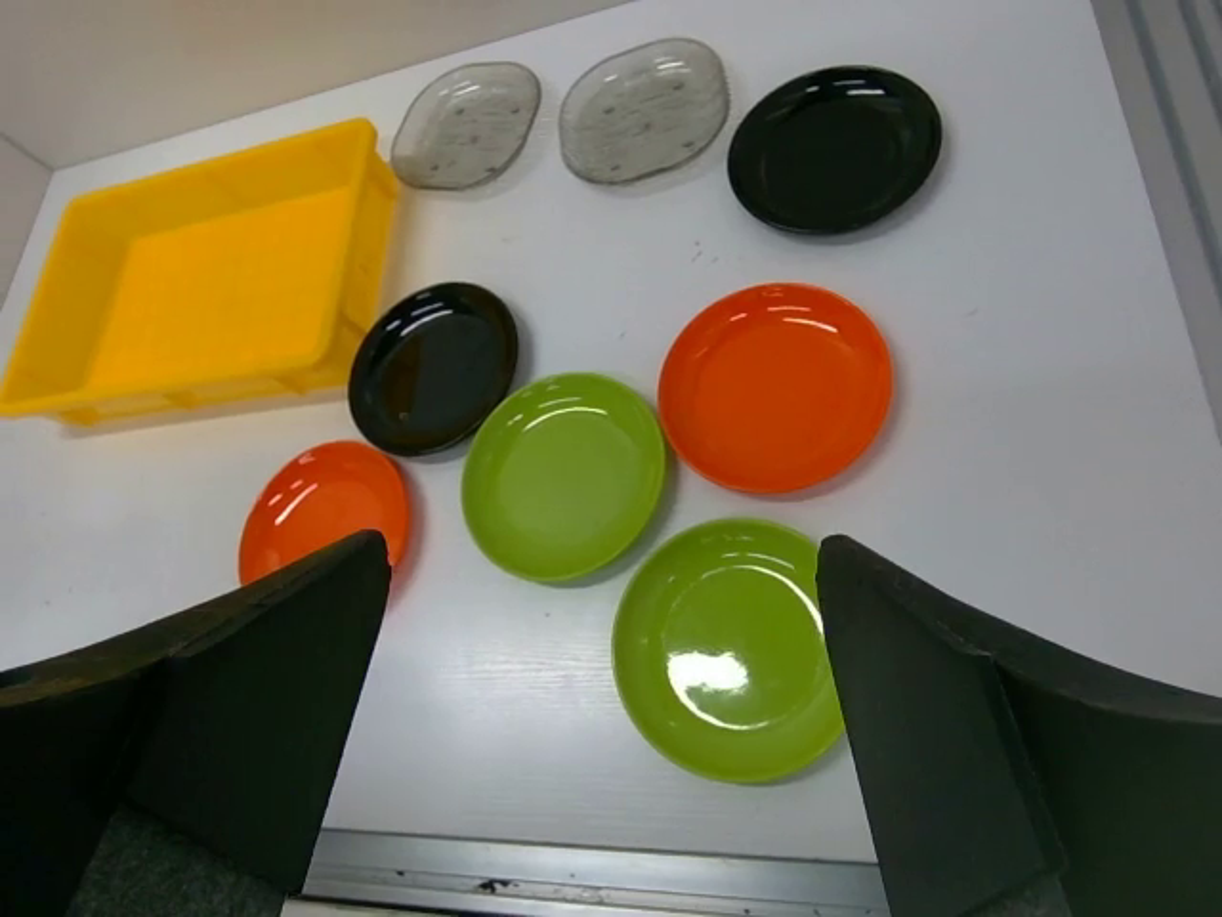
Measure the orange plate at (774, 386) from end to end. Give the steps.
Actual size ≈ 15.0 cm
Edges: (659, 387), (890, 387)
Size in the image = 890 − 659 = 231 px
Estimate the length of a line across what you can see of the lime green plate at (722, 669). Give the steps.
Actual size ≈ 14.8 cm
Edges: (702, 527), (741, 782)
Size in the image = √((741 − 702)² + (782 − 527)²) = 258 px
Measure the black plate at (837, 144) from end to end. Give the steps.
Actual size ≈ 14.8 cm
Edges: (730, 150), (938, 150)
Size in the image = 938 − 730 = 208 px
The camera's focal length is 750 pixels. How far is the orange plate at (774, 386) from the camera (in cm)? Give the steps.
Depth = focal length × actual size ÷ size in the image = 750 × 15.0 ÷ 231 = 48.7 cm
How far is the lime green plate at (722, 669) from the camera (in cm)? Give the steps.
Depth = focal length × actual size ÷ size in the image = 750 × 14.8 ÷ 258 = 43.0 cm
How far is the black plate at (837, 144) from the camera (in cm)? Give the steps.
Depth = focal length × actual size ÷ size in the image = 750 × 14.8 ÷ 208 = 53.4 cm
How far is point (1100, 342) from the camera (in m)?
0.446
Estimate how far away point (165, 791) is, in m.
0.079
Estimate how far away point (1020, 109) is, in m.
0.519
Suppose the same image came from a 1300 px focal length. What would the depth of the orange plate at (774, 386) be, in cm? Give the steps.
Depth = focal length × actual size ÷ size in the image = 1300 × 15.0 ÷ 231 = 84.4 cm
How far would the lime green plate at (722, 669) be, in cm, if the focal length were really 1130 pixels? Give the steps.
Depth = focal length × actual size ÷ size in the image = 1130 × 14.8 ÷ 258 = 64.8 cm
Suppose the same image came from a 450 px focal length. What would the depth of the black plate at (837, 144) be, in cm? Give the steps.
Depth = focal length × actual size ÷ size in the image = 450 × 14.8 ÷ 208 = 32.0 cm
